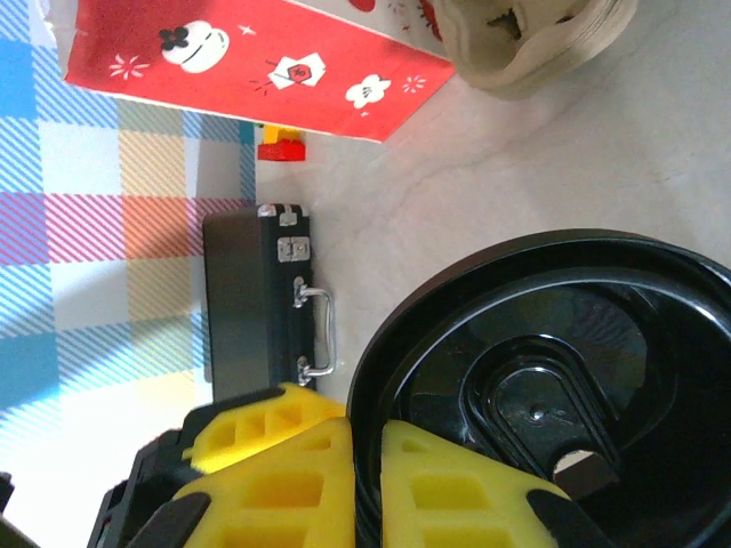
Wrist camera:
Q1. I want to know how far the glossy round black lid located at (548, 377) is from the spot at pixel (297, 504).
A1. About 0.064 metres

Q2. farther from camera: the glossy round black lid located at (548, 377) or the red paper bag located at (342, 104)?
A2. The red paper bag

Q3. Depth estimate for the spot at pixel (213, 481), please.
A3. About 0.067 metres

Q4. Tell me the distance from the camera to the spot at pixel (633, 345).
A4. About 0.103 metres

